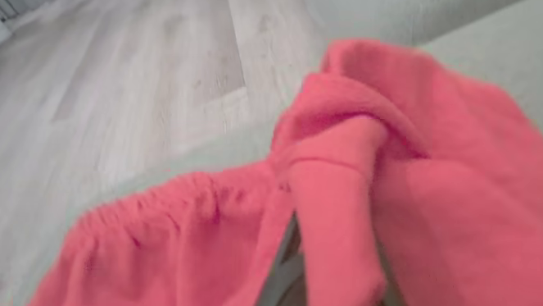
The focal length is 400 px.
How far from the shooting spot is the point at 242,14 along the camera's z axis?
62.66 inches

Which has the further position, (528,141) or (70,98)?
(70,98)

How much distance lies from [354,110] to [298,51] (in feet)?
3.697

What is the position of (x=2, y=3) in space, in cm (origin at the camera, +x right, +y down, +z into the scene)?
(-199.1, -111.3, 326.6)

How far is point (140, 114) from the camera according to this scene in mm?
1306

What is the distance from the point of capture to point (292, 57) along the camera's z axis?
1.182 meters

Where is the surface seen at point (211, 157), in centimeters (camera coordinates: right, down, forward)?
(-4.7, 0.4, 33.5)

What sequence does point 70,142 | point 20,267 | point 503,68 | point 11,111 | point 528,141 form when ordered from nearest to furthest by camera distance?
1. point 528,141
2. point 503,68
3. point 20,267
4. point 70,142
5. point 11,111

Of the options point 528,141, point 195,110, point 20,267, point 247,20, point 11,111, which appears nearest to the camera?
point 528,141

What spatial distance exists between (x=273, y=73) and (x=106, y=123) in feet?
1.901

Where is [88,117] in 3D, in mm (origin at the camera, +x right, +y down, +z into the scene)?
(-603, -116, 1435)

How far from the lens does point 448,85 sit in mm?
131

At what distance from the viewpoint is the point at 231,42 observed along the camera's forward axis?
56.41 inches

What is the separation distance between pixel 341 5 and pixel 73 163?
3.075 feet

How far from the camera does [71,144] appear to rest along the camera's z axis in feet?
4.396

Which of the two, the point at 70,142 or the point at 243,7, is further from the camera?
the point at 243,7

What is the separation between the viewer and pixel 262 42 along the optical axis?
1.340 meters

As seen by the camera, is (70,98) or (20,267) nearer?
(20,267)

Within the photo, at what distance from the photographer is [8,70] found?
2.267 metres

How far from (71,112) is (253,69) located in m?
0.723

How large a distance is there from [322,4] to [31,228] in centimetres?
90.6

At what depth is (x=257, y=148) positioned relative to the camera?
31.3cm

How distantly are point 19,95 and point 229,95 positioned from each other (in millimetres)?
1220
